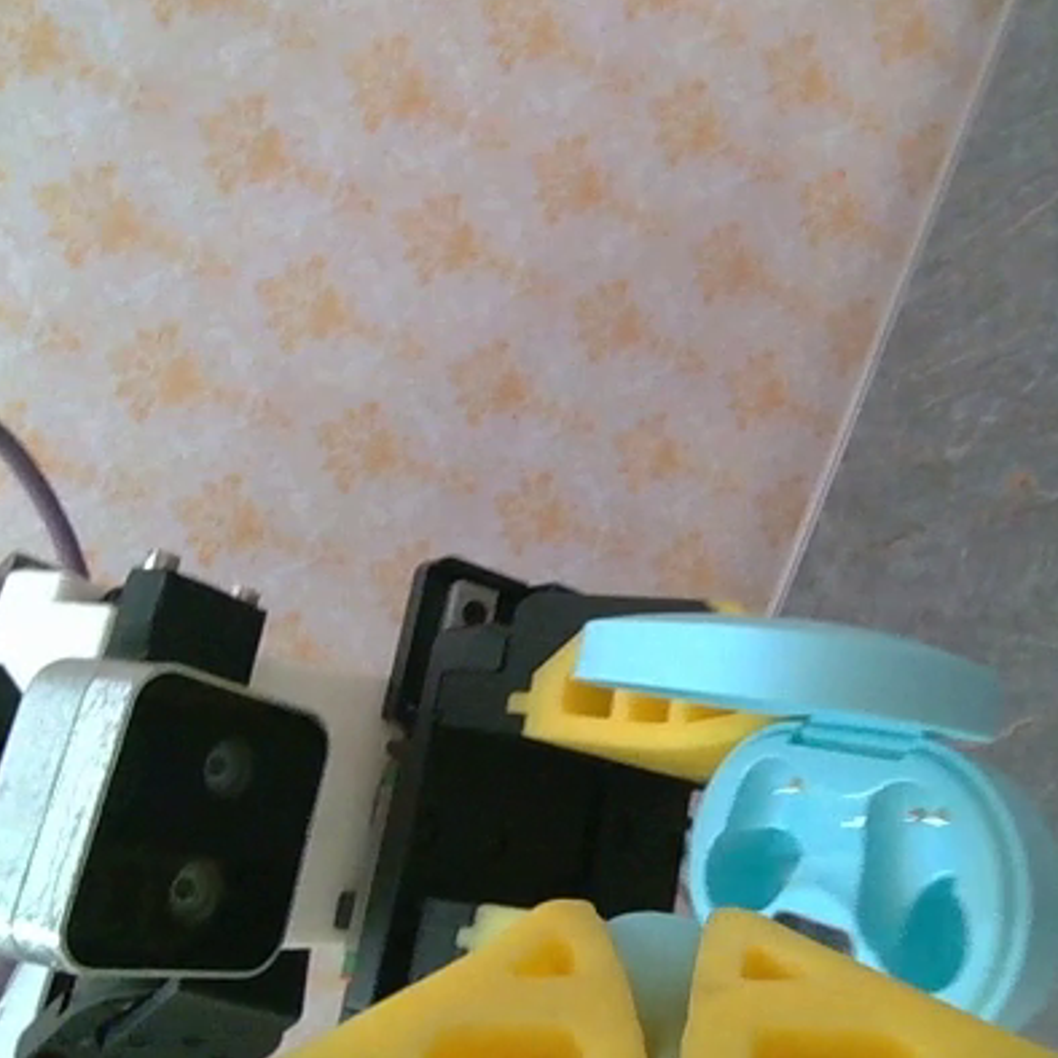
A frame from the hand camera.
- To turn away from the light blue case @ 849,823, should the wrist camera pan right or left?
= left
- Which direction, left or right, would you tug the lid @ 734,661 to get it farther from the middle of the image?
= right
